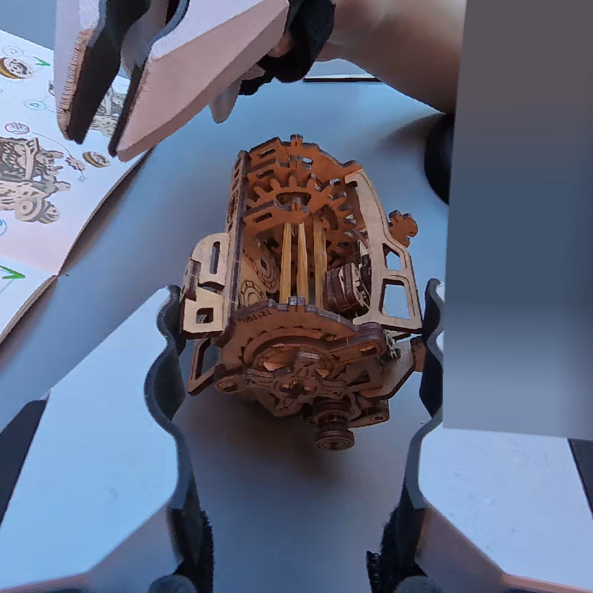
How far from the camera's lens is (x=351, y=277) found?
146mm

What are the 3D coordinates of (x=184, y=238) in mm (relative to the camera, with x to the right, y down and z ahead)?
(-52, -26, 229)

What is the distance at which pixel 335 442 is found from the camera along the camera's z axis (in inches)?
6.02

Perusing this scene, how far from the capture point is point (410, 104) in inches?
15.14

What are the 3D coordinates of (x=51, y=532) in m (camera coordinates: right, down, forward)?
(-0.034, 0.033, 0.066)

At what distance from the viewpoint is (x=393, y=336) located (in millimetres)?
140

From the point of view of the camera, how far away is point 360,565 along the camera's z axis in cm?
15.6

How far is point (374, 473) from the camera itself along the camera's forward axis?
0.178 meters

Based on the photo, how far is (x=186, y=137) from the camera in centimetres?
27.7

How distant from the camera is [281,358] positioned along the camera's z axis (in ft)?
0.440

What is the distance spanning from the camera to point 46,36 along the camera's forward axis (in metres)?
0.303
